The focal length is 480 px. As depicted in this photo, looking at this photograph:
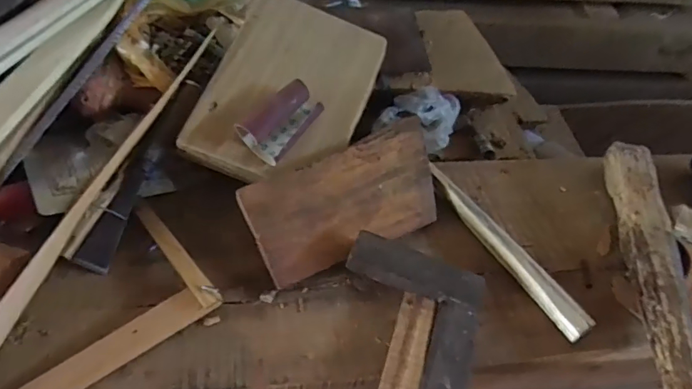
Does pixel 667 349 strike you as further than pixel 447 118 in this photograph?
No

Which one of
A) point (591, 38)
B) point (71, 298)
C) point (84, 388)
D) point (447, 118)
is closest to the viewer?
point (84, 388)

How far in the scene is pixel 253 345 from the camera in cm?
46.4

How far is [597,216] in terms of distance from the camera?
2.025ft

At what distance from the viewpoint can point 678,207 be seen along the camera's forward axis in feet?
2.036

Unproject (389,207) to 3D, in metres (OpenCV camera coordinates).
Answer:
(0.052, 0.016, 0.568)

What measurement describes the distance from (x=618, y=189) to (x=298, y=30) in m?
0.475

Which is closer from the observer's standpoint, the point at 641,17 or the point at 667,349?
the point at 667,349

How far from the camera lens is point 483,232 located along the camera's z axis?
1.845 feet

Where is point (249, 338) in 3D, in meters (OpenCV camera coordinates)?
(-0.095, 0.142, 0.469)

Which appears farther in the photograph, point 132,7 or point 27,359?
point 132,7

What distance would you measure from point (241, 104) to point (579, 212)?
0.459 meters

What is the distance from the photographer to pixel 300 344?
0.469 m

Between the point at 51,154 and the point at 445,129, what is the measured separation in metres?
0.505

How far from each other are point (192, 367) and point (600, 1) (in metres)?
1.133

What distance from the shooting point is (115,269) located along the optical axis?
0.509 m

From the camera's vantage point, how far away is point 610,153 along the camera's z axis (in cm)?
65.6

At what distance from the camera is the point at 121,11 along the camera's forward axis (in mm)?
674

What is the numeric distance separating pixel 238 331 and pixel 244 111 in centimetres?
26.7

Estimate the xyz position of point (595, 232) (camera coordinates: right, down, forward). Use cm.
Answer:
(31.2, 4.8, 59.3)

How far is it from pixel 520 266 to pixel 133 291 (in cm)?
41.8

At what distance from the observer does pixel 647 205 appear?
1.882 ft

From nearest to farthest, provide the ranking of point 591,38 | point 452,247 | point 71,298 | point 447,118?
point 71,298 → point 452,247 → point 447,118 → point 591,38
